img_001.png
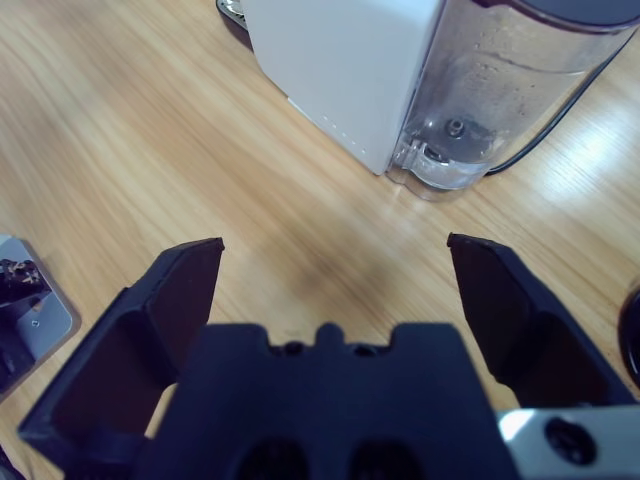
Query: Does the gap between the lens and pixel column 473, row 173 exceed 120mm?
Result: Yes.
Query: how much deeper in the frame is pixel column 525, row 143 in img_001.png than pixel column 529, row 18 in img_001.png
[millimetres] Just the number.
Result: 172
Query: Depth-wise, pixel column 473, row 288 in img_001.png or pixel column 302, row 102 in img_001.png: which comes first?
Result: pixel column 473, row 288 in img_001.png
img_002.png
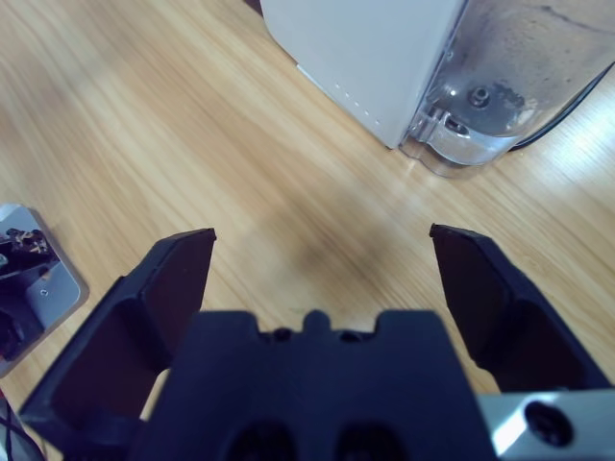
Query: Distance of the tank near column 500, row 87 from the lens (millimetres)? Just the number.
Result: 150
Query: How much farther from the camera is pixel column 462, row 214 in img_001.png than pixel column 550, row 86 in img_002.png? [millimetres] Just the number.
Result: 130
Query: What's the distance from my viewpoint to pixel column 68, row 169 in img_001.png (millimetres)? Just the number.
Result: 278
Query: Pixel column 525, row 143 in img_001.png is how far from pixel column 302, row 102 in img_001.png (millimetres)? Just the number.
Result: 216
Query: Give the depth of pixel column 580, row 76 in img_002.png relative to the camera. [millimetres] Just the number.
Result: 125
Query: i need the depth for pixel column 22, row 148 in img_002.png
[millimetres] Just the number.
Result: 265
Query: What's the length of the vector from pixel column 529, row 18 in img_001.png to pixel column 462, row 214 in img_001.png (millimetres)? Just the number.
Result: 169
